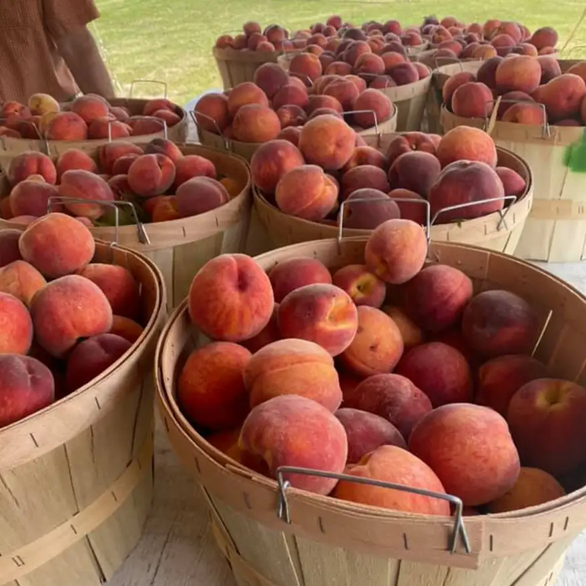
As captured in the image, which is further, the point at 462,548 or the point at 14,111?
the point at 14,111

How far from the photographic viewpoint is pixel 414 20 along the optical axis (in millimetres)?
4441

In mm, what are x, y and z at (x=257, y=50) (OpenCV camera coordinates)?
(-136, -944, 2357)

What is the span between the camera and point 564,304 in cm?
78

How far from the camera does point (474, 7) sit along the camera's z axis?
5031 millimetres

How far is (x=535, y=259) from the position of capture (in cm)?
141

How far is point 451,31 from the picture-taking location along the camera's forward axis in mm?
2551

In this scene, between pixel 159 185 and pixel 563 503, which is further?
pixel 159 185

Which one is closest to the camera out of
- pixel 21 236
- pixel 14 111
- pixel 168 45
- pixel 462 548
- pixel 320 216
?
pixel 462 548

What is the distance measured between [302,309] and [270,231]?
41cm

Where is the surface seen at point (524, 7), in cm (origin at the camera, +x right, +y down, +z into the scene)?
(199, -246, 521)

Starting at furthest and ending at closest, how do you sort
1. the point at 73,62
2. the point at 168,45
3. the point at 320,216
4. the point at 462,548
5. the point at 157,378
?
1. the point at 168,45
2. the point at 73,62
3. the point at 320,216
4. the point at 157,378
5. the point at 462,548

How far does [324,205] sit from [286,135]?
33cm

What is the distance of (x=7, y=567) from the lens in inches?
26.5

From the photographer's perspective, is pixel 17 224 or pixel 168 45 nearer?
pixel 17 224

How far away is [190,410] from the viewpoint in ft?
2.24

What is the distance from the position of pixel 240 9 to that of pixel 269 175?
17.1ft

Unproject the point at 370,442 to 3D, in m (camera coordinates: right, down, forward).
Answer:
(0.08, 0.15, 0.62)

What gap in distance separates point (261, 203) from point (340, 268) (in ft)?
0.87

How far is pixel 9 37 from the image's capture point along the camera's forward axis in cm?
232

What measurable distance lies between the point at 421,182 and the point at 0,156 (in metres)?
1.03

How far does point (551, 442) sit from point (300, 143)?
77cm

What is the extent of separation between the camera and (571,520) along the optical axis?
49 cm
